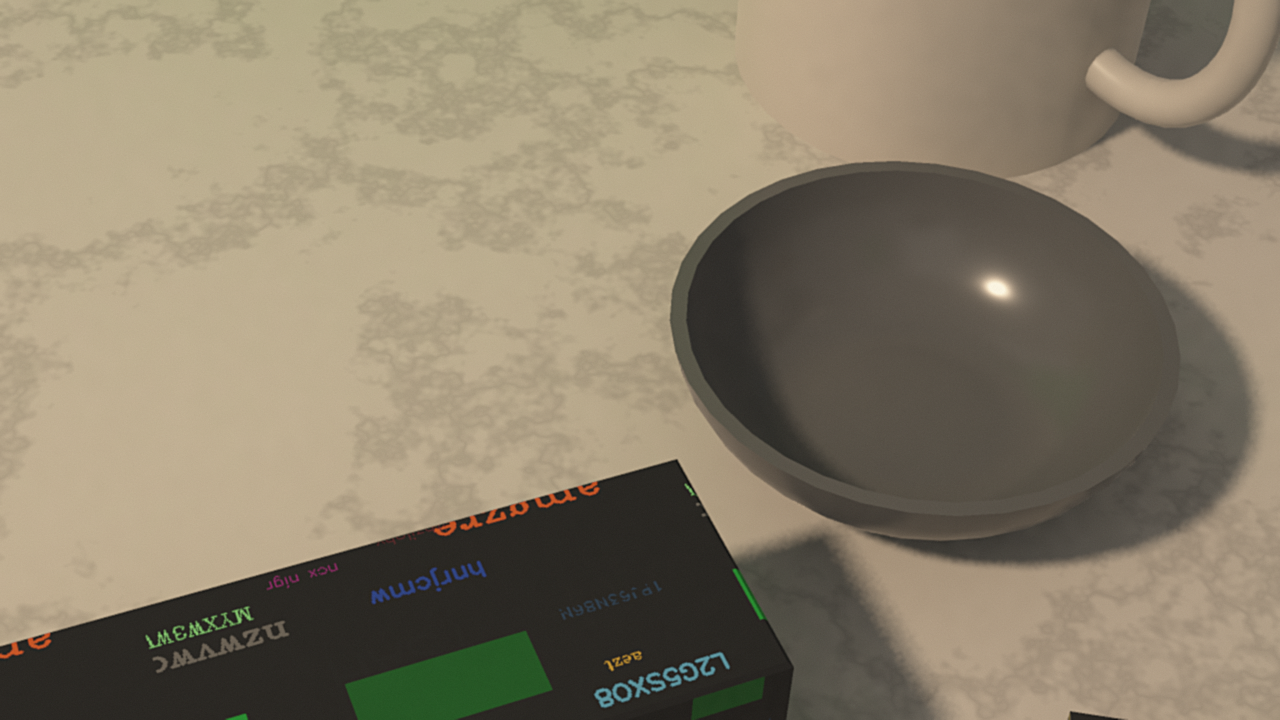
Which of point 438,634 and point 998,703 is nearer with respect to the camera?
point 438,634

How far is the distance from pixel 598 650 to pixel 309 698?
4.3 centimetres

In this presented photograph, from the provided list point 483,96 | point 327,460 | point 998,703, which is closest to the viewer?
point 998,703

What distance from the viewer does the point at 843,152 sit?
45.7cm

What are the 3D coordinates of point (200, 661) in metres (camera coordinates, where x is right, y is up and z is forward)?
(-0.065, -0.044, 0.308)

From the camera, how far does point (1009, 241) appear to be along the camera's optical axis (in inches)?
16.26

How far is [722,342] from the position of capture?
397 mm

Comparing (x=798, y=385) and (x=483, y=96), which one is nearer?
(x=798, y=385)

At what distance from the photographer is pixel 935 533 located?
0.356m

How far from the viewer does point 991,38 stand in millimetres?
428

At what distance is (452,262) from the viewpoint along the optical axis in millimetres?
430

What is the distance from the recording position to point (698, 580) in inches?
12.68

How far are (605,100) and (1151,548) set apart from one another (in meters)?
0.163

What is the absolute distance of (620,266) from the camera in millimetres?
431

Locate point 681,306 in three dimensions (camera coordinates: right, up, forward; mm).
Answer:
(8, 10, 383)

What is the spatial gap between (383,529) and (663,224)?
10.0cm

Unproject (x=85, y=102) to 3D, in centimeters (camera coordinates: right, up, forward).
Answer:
(-12.3, 5.7, 46.2)

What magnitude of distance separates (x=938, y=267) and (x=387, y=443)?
0.377 ft

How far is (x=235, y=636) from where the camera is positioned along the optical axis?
0.311m

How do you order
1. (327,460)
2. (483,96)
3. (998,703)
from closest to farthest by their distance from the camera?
(998,703) → (327,460) → (483,96)

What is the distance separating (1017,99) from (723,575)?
161 mm

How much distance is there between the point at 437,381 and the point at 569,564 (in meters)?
0.091
